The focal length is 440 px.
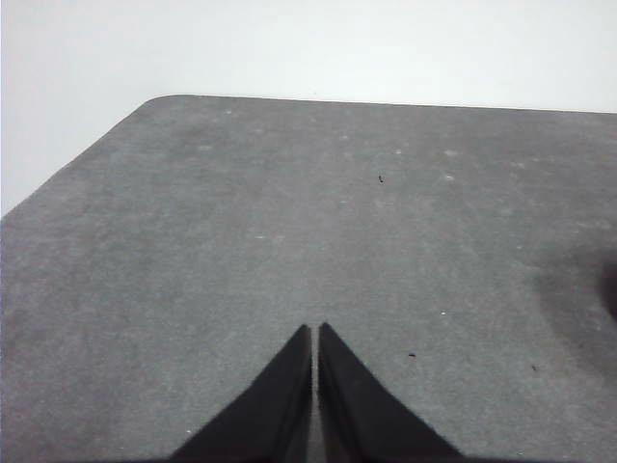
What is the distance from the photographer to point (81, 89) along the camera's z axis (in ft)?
2.234

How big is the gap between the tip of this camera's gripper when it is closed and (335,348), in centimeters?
1.9

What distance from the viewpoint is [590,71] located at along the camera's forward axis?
2.175 feet

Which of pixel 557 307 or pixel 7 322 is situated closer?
pixel 7 322

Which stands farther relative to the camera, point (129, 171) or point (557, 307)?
point (129, 171)

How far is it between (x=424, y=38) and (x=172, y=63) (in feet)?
1.231

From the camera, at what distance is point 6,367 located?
24.9 cm

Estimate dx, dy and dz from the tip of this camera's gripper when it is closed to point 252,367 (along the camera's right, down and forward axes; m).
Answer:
(-0.038, 0.049, 0.133)

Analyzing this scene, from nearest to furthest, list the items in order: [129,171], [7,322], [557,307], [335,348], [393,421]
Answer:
[393,421]
[335,348]
[7,322]
[557,307]
[129,171]

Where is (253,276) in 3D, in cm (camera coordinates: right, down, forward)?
(-4.7, 3.3, 32.6)

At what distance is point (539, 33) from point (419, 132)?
0.240 meters

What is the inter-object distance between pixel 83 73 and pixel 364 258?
0.569m

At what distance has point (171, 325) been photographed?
0.281 m

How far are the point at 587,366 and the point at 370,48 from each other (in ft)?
1.725

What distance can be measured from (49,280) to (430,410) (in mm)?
270

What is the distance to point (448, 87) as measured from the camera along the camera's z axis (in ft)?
2.218

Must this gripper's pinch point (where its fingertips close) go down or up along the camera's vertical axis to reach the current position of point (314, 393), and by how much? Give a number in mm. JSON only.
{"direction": "down", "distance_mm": 59}

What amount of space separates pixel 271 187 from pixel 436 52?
1.227ft

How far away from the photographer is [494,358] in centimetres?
26.8

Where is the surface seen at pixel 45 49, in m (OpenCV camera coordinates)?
(-0.400, -0.270, 0.650)

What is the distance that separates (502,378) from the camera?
0.256 metres

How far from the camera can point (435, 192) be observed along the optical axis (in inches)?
17.72

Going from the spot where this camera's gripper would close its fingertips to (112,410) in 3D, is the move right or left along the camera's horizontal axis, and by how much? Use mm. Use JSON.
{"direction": "left", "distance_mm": 107}

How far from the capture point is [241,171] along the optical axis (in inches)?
18.68

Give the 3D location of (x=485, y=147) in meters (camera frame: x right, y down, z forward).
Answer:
(0.216, -0.108, 0.558)

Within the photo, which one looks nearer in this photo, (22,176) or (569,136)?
(569,136)

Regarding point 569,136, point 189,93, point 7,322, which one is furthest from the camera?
point 189,93
